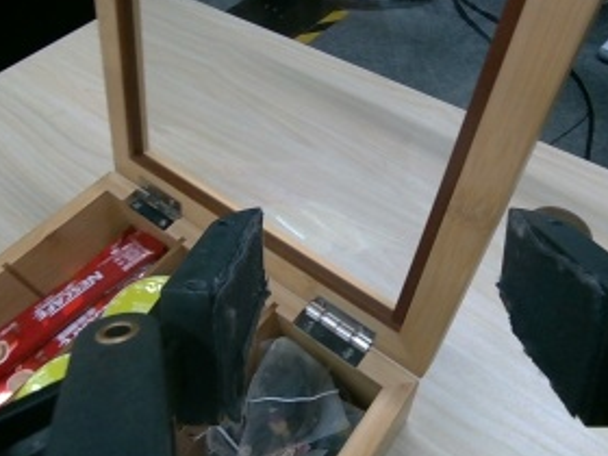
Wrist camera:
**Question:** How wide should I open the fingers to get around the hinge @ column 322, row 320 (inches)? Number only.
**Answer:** 0.7

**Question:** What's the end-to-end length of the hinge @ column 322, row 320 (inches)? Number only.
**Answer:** 1.4

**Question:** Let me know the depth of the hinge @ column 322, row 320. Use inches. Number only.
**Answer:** 9.3

